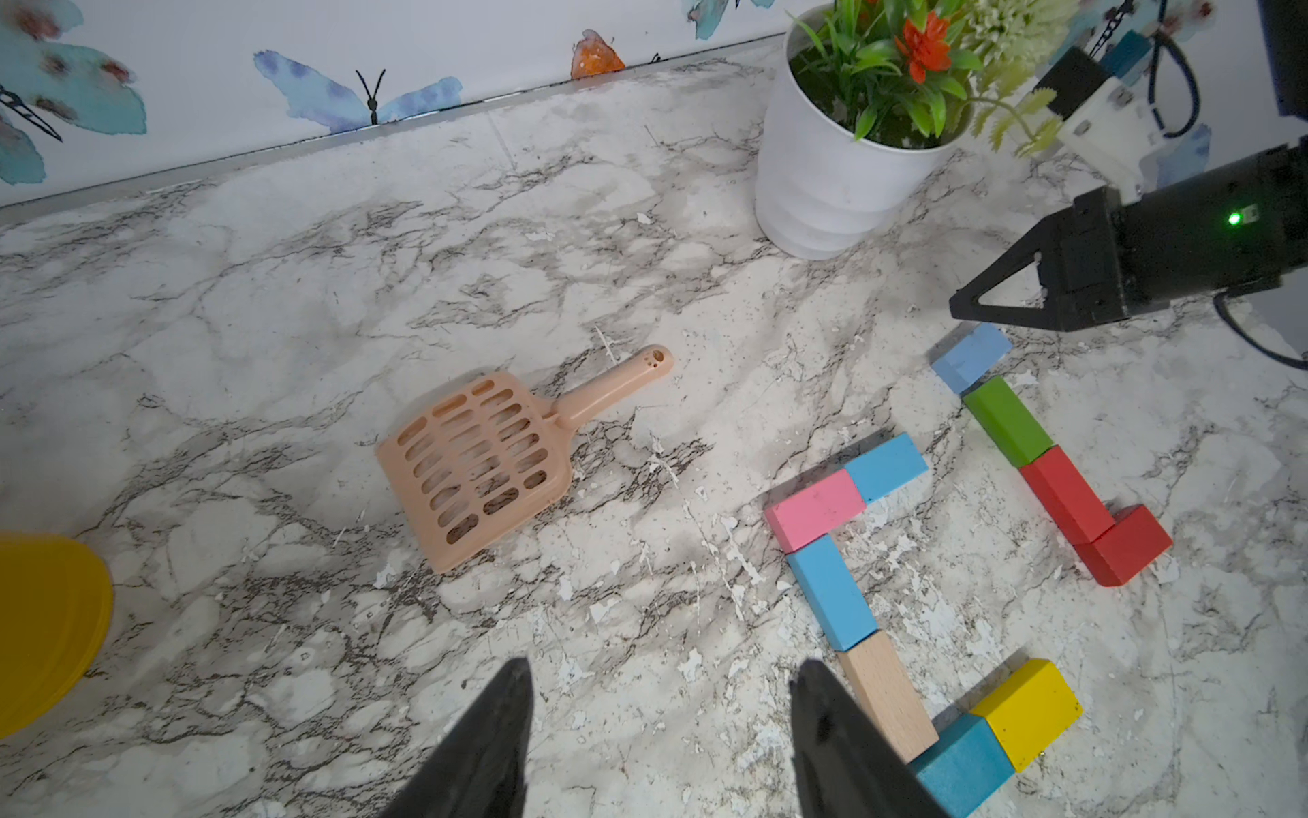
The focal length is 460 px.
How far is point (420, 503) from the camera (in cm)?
26.3
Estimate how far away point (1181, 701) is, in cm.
30.3
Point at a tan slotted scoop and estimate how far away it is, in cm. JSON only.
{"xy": [480, 460], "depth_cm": 26.9}
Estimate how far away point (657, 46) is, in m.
0.465
